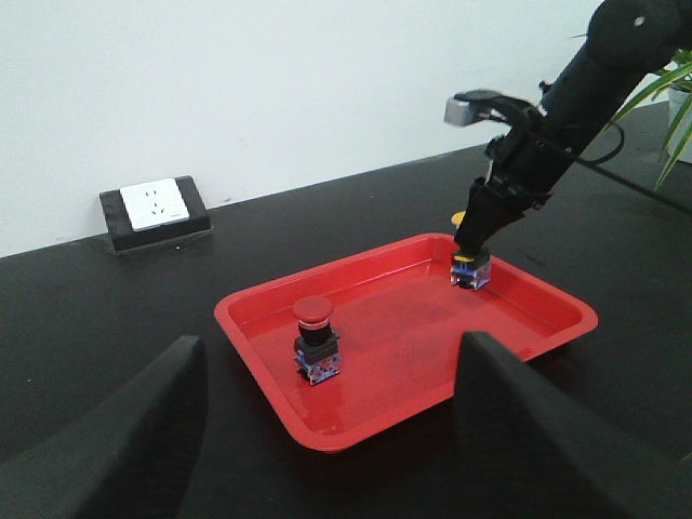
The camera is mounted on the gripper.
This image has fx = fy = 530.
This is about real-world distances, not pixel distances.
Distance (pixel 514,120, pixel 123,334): 18.6 in
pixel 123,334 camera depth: 24.0 in
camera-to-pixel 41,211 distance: 32.6 in
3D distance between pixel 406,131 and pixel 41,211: 26.7 in
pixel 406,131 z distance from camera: 43.0 in
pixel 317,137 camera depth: 39.5 in
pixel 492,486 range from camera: 3.9 in
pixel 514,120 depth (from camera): 18.8 in
